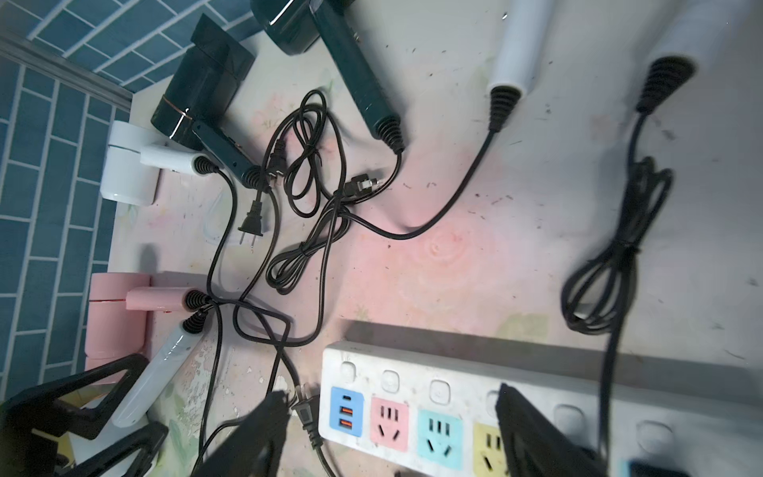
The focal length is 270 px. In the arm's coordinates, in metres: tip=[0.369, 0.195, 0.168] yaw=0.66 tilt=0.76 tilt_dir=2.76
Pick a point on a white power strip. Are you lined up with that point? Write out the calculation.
White power strip: at (406, 406)
Where the gripper would land if lowered vertically: (462, 339)
Gap right in the image ≈ -0.040 m
Gap up in the image ≈ -0.048 m
Image right, in the arm's axes = (cos(yaw), sin(yaw)) = (cos(0.66), sin(0.66)) = (0.790, 0.613)
Image up, in the arm's axes = (-sin(yaw), cos(yaw)) = (-0.613, 0.790)
Move = gap right * image right + gap up * image up = -0.040 * (0.790, 0.613) + (-0.048) * (-0.613, 0.790) = (-0.002, -0.062) m
Target = tip + move = (0.369, 0.195) + (-0.002, -0.062) = (0.367, 0.133) m
Length of the move = sqrt((-0.002)^2 + (-0.062)^2) = 0.062 m
Lined up (within 0.02 m)? 0.062 >= 0.02, so no
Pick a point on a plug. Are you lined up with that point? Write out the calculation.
Plug: at (359, 186)
Where the gripper would land if lowered vertically: (462, 339)
Gap right in the image ≈ -0.092 m
Gap up in the image ≈ 0.135 m
Image right, in the arm's axes = (cos(yaw), sin(yaw)) = (cos(0.66), sin(0.66)) = (0.790, 0.613)
Image up, in the arm's axes = (-sin(yaw), cos(yaw)) = (-0.613, 0.790)
Move = gap right * image right + gap up * image up = -0.092 * (0.790, 0.613) + 0.135 * (-0.613, 0.790) = (-0.155, 0.050) m
Target = tip + move = (0.369, 0.195) + (-0.155, 0.050) = (0.214, 0.245) m
Length of the move = sqrt((-0.155)^2 + 0.050^2) = 0.163 m
Lined up (within 0.02 m)? 0.163 >= 0.02, so no
